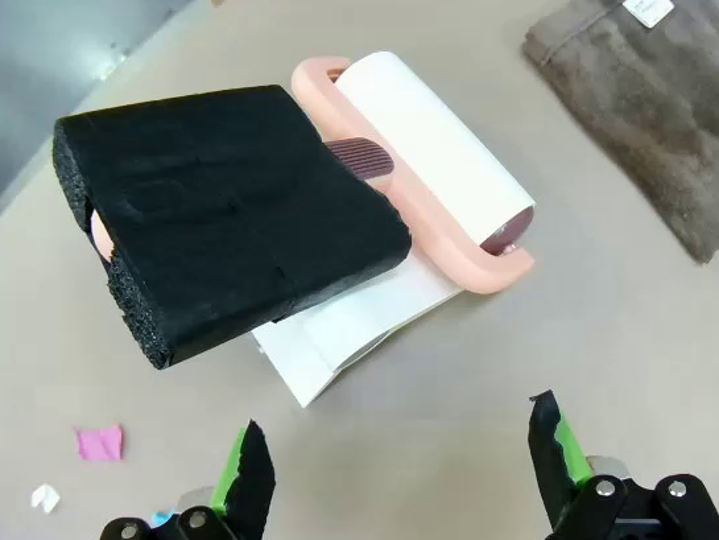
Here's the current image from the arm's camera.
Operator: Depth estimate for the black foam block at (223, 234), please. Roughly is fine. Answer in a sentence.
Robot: The depth is 0.12 meters.
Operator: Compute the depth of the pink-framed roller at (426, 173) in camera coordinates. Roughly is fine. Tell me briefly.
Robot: Roughly 0.19 meters.
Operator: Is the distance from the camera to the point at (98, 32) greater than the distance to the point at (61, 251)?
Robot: Yes.
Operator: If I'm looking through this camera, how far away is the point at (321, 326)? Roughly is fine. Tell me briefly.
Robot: Estimated at 0.21 meters.
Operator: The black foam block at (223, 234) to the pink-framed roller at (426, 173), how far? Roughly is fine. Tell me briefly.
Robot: About 0.10 meters, straight-line.
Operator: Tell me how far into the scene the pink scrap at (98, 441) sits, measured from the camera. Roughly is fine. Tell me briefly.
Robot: Roughly 0.26 meters from the viewpoint.
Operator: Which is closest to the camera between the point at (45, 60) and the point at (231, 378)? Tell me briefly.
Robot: The point at (231, 378).
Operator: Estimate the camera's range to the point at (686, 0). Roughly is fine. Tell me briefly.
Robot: Depth: 0.23 meters.
